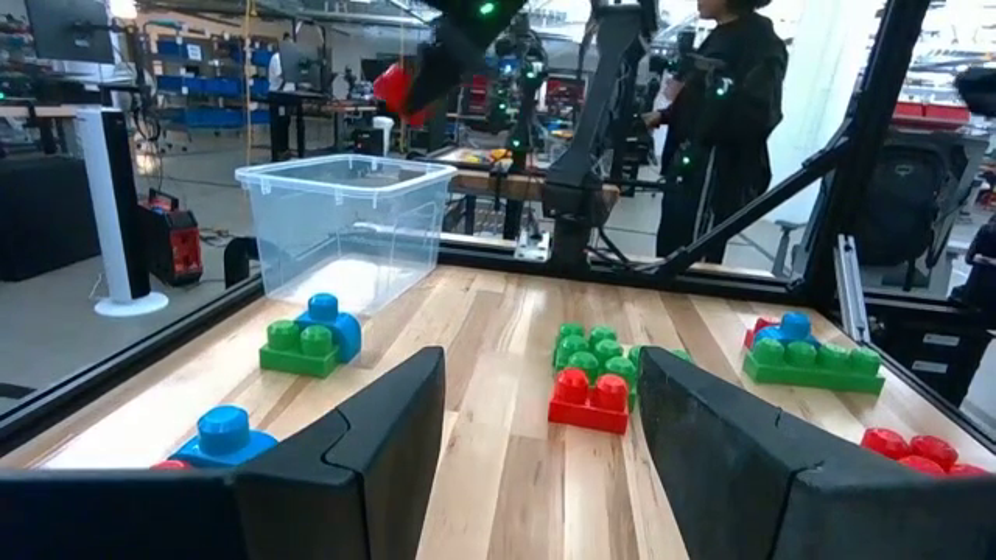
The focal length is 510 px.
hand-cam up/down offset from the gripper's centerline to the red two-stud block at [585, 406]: 18 centimeters down.
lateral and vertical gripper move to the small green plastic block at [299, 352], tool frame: 19 centimeters left / 15 centimeters down.
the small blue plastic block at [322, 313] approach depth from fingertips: 33 centimeters.
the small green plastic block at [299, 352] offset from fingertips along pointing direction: 30 centimeters.
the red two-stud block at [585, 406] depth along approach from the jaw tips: 25 centimeters.
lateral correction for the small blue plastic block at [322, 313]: Left.
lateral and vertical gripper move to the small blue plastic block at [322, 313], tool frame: 18 centimeters left / 13 centimeters down.
